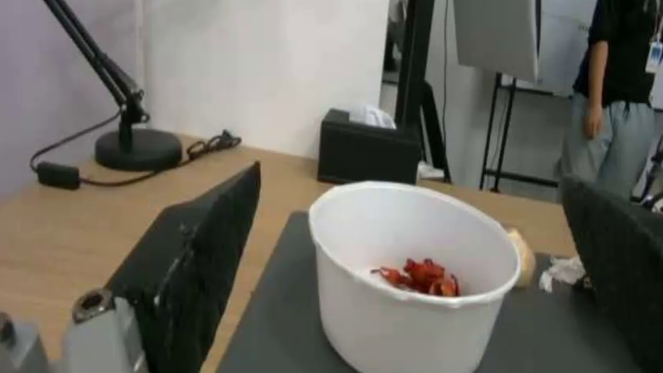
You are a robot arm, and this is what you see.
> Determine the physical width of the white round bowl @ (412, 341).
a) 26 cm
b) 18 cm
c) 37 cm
b) 18 cm
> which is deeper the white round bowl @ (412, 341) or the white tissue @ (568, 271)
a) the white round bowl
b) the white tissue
b) the white tissue
